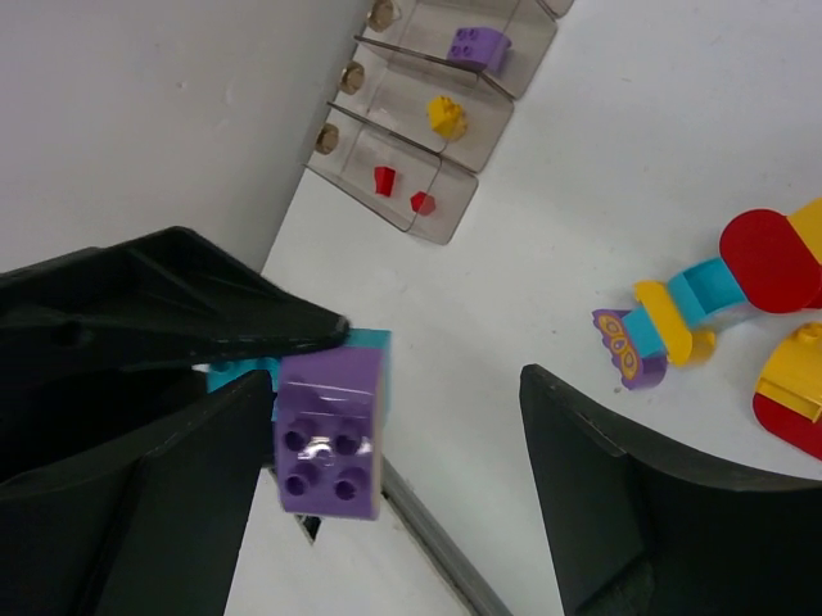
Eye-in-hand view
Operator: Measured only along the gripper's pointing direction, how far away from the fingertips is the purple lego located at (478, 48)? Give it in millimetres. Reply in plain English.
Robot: 411 mm ahead.
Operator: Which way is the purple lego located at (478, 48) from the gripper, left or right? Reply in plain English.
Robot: Right, as far as I can tell.
